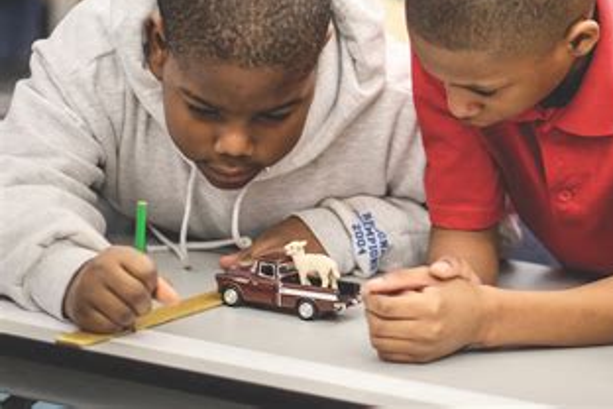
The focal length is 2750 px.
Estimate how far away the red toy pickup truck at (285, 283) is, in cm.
228.8
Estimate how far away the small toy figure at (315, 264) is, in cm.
229.0
